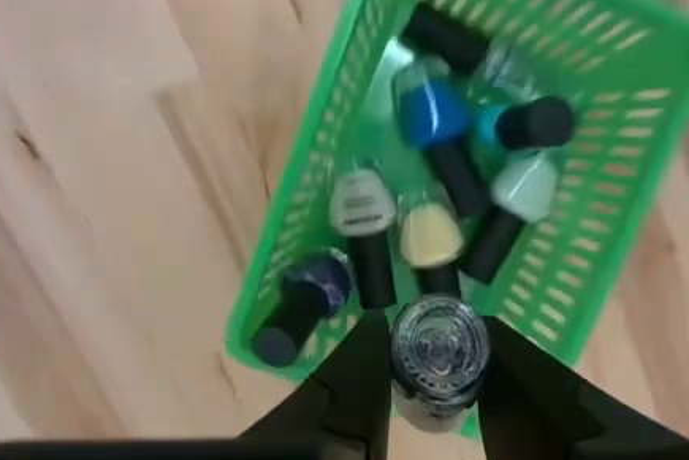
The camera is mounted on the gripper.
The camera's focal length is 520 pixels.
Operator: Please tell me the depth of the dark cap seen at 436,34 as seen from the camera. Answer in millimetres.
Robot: 191 mm
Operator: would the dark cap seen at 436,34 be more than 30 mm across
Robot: no
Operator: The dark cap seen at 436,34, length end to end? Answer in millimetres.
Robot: 31 mm
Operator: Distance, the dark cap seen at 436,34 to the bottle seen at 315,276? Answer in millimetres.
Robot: 100 mm
